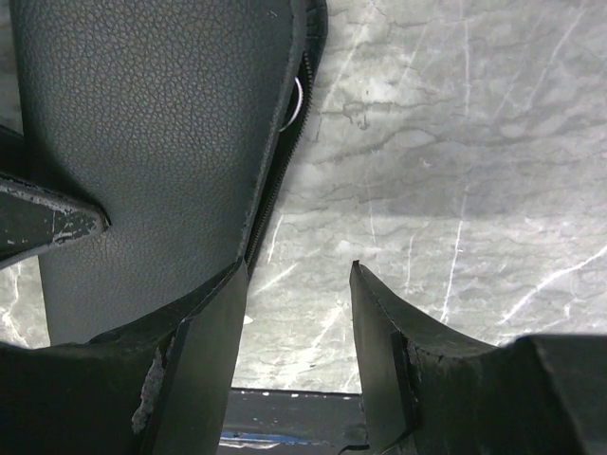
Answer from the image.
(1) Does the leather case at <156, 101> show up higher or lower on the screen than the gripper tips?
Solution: higher
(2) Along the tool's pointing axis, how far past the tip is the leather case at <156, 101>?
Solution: 1.4 inches
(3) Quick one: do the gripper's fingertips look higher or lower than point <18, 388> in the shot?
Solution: higher
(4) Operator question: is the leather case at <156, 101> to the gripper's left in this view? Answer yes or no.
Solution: yes
